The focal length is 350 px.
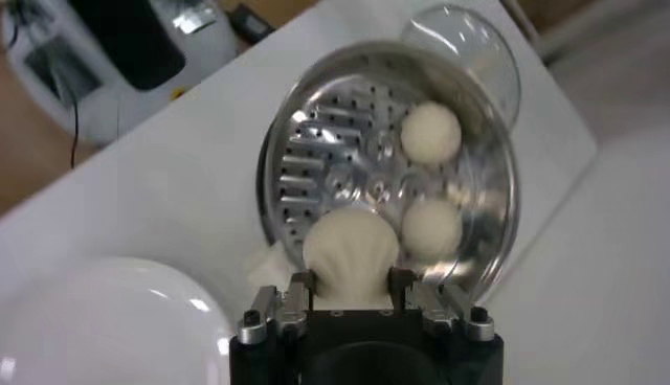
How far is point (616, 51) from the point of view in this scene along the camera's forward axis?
1160 mm

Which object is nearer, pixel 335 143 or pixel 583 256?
pixel 335 143

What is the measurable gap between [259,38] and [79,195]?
0.856 m

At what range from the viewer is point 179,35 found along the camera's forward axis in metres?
0.978

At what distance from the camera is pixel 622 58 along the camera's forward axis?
1085 mm

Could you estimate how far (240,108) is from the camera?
0.530 m

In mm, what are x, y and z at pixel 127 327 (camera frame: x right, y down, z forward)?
(-274, 168, 444)

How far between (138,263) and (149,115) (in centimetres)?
62.5

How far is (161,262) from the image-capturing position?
0.471 metres

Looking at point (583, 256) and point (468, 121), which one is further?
point (583, 256)

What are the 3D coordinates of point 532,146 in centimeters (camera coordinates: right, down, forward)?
(39.8, -10.7, 70.0)

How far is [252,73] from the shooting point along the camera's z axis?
0.543m

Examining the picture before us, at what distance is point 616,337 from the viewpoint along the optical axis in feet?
1.379

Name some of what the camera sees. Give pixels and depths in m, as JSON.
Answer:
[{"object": "perforated tray", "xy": [335, 146], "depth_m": 0.410}]

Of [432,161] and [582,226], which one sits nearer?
[432,161]

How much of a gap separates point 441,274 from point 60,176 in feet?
3.748

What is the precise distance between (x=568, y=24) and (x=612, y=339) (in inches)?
52.25

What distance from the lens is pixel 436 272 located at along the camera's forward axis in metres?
0.414
